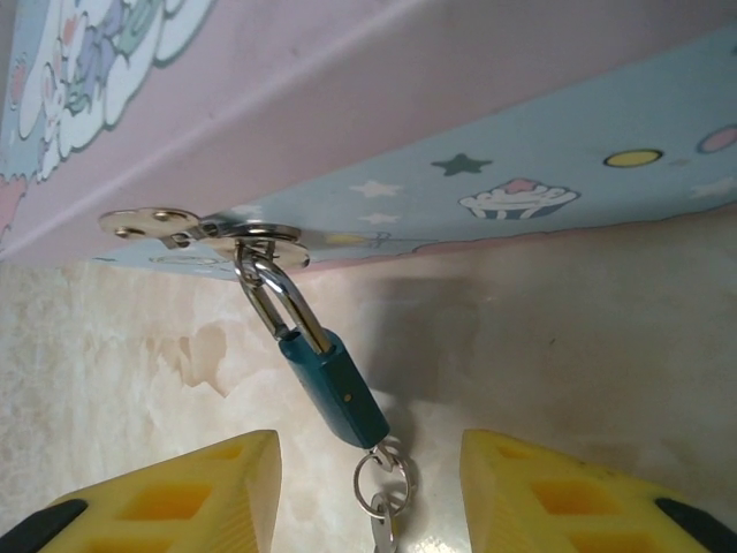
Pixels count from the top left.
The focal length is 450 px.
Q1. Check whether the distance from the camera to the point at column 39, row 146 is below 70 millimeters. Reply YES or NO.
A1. NO

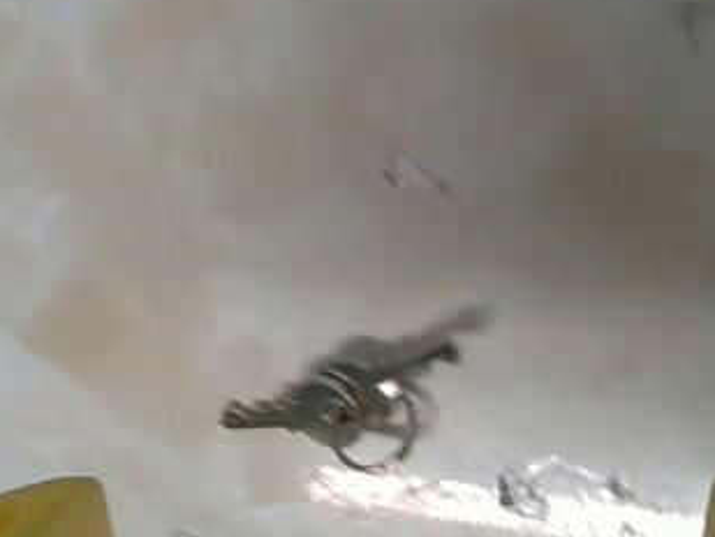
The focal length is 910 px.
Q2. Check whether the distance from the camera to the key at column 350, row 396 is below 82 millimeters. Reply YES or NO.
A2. NO

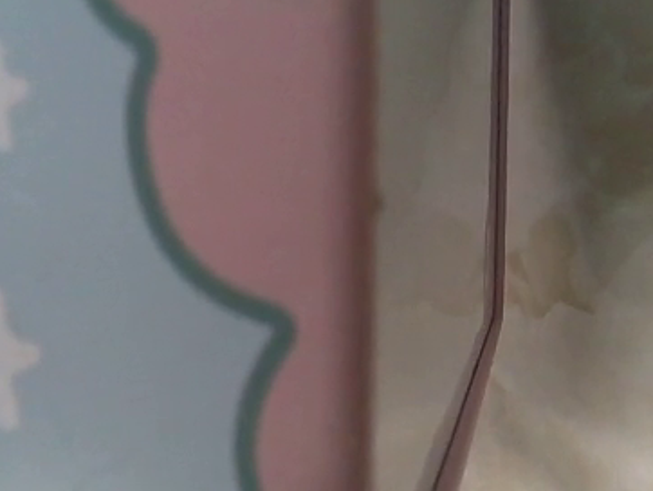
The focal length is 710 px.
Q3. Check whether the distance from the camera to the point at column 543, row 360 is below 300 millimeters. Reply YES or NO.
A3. YES

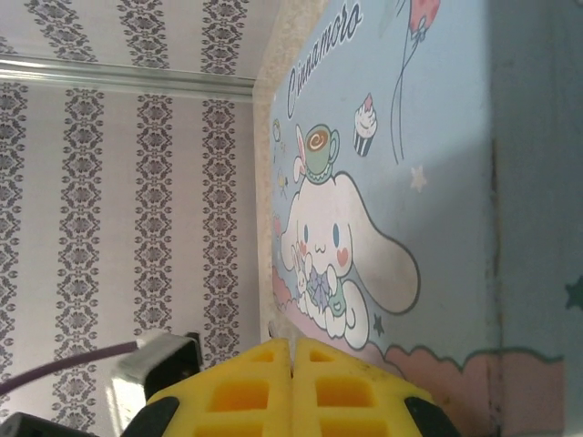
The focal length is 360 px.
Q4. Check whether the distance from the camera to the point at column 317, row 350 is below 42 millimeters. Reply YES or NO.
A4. NO

